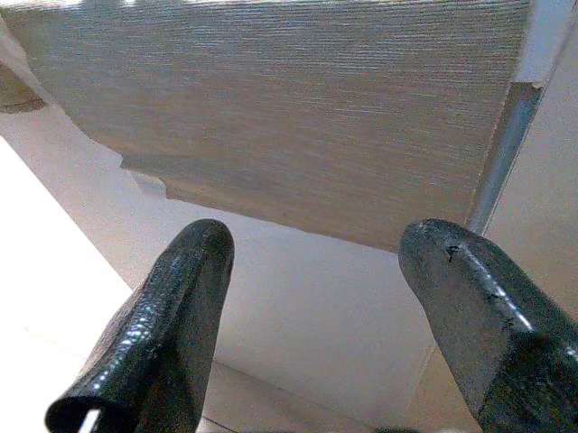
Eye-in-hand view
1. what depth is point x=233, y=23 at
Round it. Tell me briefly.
Looks like 19 cm.
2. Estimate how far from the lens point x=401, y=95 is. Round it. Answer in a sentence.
It's about 18 cm away.
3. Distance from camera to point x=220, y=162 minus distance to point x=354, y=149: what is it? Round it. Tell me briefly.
Roughly 7 cm farther from the camera.
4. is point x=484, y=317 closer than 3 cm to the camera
no
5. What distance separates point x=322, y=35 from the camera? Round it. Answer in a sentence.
Point x=322, y=35 sits about 17 cm away.
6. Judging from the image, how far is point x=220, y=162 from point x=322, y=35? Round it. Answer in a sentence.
It comes to 14 cm.
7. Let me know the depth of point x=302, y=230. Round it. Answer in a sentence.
It's 31 cm away.
